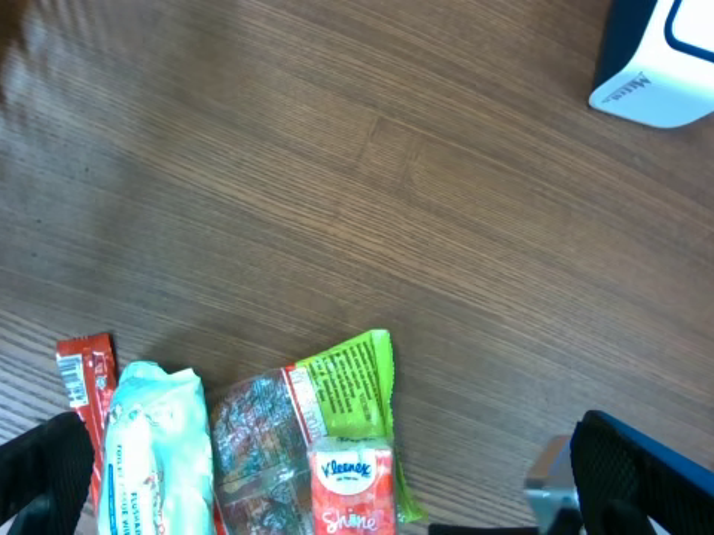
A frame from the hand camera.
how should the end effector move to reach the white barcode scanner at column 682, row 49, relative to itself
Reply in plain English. Measured from the fingertips in the gripper frame, the white barcode scanner at column 682, row 49 lies 0.234 meters right, 0.063 meters up and 0.284 meters forward.
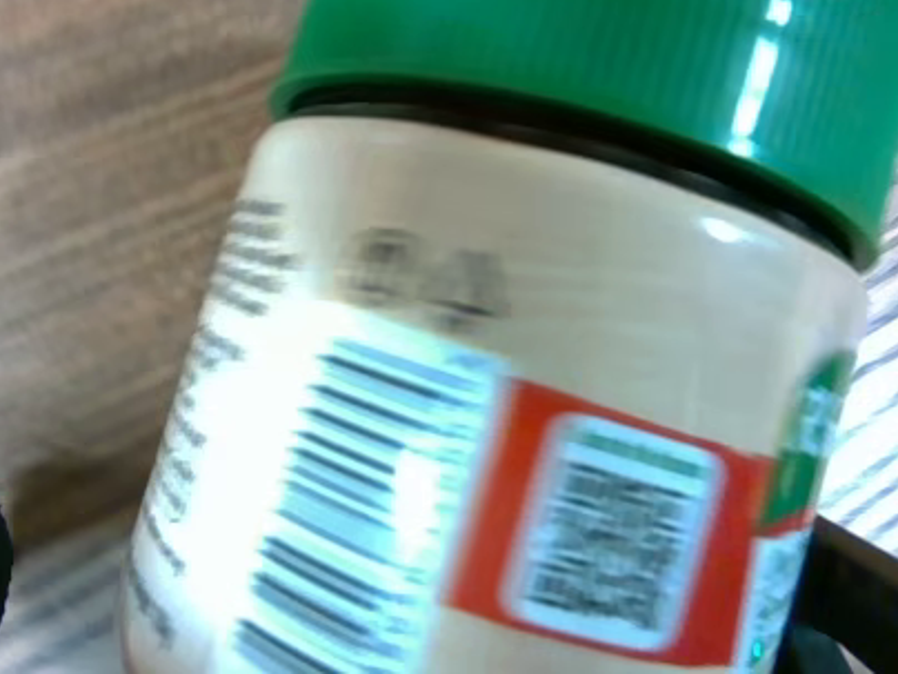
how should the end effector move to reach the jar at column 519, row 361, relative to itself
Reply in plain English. Measured from the fingertips in the gripper frame, the jar at column 519, row 361 lies 0.013 meters right, 0.040 meters up and 0.021 meters back.
